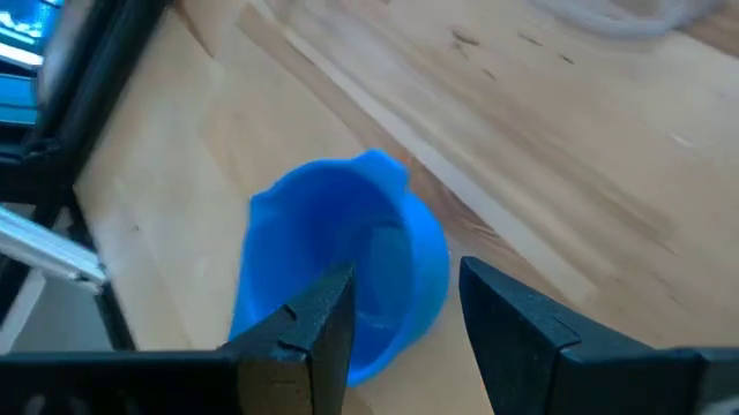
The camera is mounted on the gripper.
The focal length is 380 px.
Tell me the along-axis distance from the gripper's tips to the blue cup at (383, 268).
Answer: 0.049 metres
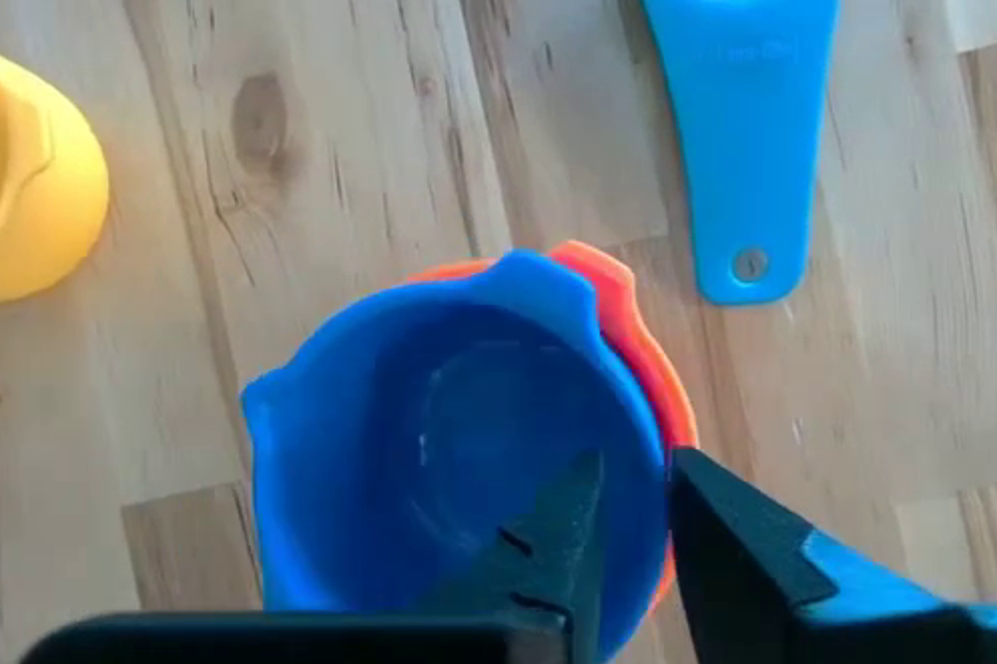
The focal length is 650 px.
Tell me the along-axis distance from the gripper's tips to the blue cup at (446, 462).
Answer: 0.045 metres
